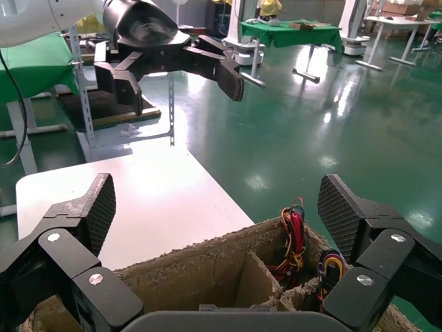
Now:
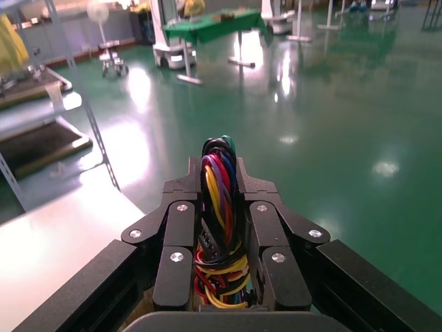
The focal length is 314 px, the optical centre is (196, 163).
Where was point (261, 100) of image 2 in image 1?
[315, 115]
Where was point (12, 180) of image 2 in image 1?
[90, 128]
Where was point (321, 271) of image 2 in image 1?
on the gripper
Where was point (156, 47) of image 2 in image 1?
[226, 39]
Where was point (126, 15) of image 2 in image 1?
[204, 2]
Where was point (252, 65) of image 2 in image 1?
[317, 79]
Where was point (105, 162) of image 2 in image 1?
[169, 134]
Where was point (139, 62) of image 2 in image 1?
hidden
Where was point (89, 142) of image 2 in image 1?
[158, 113]
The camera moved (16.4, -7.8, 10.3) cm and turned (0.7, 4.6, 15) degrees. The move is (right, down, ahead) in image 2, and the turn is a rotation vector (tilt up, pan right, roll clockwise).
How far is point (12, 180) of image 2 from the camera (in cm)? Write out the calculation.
In image 1: (90, 128)
Lens distortion: small
Corrected for the turn = (90, 128) rotated by (-0.7, -4.6, -15) degrees = (56, 164)
Shift in x = 56 - 12 = 44 px
Pixels from centre = 56 - 196 = -140 px
Depth = (focal length * move right - pixels from centre * move ahead) / shift = (314 * 16.4 - (-140) * 10.3) / 44 = (5149.6 - (-1442)) / 44 = 6591.6 / 44 = 149.8 cm
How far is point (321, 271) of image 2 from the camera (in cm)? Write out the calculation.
In image 1: it moves with the camera, so can't triangulate
Depth by eye: about 9.3 cm
